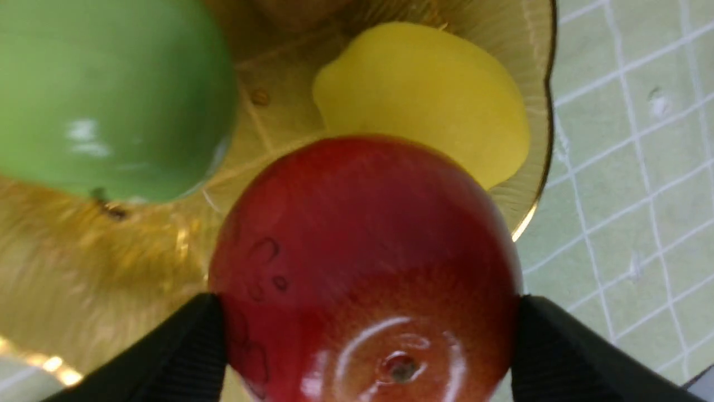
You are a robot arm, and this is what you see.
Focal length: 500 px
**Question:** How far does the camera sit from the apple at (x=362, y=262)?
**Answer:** about 9.6 centimeters

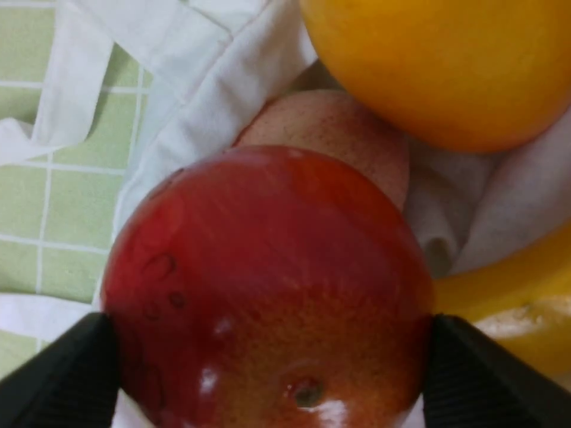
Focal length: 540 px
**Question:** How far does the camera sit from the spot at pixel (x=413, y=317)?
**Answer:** about 10.6 centimeters

